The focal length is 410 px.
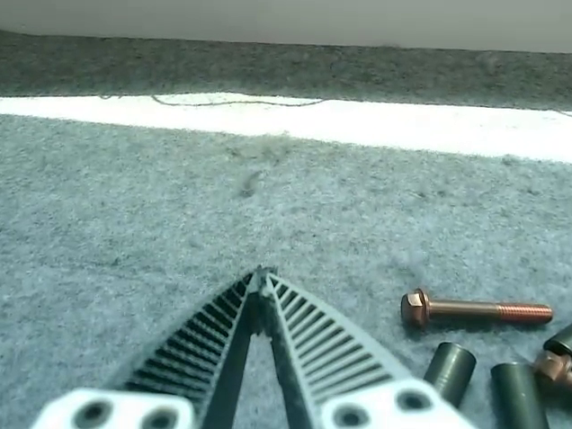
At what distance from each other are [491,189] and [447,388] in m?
0.153

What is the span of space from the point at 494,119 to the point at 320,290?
218 mm

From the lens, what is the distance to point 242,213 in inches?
10.53

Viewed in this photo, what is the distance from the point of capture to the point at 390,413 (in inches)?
2.75

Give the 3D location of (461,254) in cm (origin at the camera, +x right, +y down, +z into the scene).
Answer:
(10.4, 2.3, 24.0)

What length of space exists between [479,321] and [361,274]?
0.210 ft

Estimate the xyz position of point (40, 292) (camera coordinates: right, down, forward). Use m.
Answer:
(-0.140, 0.045, 0.232)

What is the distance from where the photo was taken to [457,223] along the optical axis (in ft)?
0.841

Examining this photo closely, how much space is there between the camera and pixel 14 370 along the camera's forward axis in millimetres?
201

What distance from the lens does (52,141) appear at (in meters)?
0.327

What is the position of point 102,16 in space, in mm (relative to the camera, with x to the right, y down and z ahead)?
(-199, -214, 439)

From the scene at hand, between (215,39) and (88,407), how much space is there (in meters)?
0.433

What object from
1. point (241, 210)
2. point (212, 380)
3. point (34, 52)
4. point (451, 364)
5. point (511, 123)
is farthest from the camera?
point (34, 52)

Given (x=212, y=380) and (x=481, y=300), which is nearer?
(x=212, y=380)

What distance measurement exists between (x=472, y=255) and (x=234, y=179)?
16.3cm

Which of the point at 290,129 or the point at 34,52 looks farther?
the point at 34,52

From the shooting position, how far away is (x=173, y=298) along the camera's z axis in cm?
22.6

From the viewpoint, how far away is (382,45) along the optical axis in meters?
0.421

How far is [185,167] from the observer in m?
0.300

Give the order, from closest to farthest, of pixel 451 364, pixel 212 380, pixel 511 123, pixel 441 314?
pixel 212 380, pixel 451 364, pixel 441 314, pixel 511 123

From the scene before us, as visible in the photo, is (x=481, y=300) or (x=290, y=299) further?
(x=481, y=300)

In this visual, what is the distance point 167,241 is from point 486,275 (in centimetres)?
18.9

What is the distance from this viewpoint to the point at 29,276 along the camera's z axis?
23.9 cm
